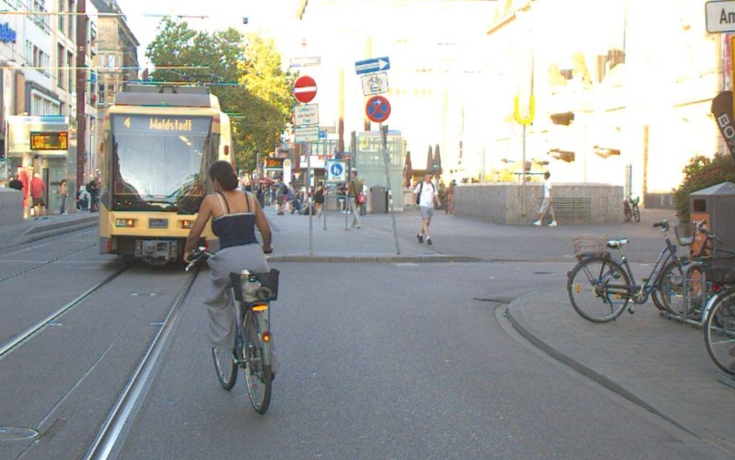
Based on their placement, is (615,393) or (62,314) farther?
(62,314)

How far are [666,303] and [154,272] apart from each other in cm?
1151

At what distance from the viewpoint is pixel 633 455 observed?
307 inches

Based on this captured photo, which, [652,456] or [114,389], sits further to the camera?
[114,389]

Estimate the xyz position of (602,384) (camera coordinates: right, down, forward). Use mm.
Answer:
(1958, 1224, 10800)

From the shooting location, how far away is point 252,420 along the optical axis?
8635mm

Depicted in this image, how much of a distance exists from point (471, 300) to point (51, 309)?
5.88 meters

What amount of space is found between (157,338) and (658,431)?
629 cm

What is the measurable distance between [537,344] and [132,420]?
6.11 meters

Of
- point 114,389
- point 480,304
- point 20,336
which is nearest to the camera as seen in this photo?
point 114,389

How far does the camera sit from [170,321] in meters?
15.3

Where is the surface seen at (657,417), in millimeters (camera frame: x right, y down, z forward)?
(2134, 1315, 9556)

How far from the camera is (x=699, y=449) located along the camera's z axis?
819 cm

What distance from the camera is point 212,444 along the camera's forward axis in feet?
25.6

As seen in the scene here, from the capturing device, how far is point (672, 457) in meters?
7.81

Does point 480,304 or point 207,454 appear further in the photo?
point 480,304

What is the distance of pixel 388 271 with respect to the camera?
79.7 feet

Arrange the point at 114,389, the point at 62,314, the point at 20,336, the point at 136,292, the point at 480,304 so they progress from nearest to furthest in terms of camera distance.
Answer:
1. the point at 114,389
2. the point at 20,336
3. the point at 62,314
4. the point at 480,304
5. the point at 136,292

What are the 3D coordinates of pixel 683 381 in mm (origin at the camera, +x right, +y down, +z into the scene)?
(2527, 1146, 10368)

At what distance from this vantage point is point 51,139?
181 feet

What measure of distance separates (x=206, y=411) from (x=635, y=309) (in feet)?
24.5

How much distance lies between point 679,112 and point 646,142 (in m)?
2.47

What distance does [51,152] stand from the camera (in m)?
55.2
